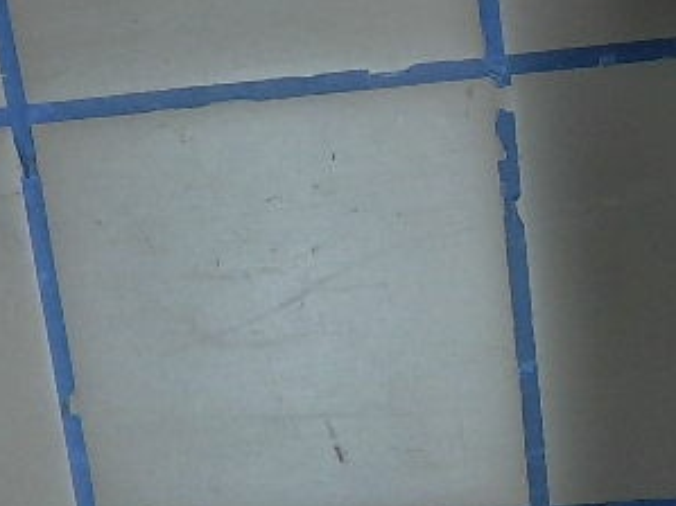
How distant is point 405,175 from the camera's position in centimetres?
51.5

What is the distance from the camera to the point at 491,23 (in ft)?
1.611

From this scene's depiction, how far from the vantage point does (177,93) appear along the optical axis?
51.8cm

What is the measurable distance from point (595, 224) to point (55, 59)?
27.7cm

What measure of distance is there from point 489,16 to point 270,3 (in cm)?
10.6

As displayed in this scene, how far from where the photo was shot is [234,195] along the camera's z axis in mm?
528

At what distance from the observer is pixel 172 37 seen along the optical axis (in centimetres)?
51.1

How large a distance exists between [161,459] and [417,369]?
0.471ft

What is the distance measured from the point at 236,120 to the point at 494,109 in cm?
12.7

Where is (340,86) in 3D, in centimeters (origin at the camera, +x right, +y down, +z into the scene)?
(0.1, -8.1, 50.8)

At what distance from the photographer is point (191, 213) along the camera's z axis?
0.533 metres

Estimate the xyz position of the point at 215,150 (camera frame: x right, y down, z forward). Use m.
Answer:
(-0.060, -0.051, 0.523)

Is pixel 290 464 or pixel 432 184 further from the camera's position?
pixel 290 464

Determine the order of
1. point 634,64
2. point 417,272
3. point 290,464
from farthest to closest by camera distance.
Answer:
point 290,464, point 417,272, point 634,64

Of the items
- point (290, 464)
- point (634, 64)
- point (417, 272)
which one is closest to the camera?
point (634, 64)

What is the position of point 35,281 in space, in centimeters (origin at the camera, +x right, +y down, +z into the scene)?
(-15.3, 1.3, 55.3)

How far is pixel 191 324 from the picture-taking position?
21.61 inches

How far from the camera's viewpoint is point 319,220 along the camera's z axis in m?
0.527

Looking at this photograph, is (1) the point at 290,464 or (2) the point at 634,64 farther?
(1) the point at 290,464

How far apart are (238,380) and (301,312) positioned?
5.0 cm

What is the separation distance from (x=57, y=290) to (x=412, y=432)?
19.6 cm

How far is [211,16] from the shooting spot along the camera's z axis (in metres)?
0.506

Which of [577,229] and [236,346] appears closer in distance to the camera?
[577,229]
